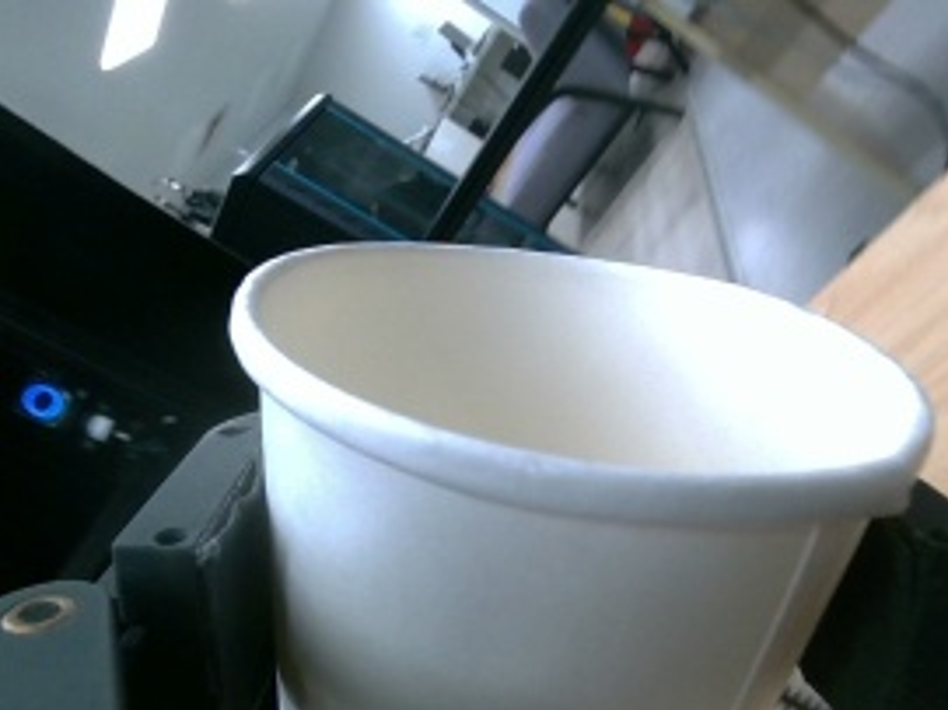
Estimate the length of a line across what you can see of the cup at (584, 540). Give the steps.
Actual size ≈ 5.1 cm
Edge pixels: (274, 540), (858, 540)
Size in the image = 858 − 274 = 584 px
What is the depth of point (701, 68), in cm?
308.4
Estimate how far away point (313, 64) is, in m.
4.035
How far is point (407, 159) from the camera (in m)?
1.801
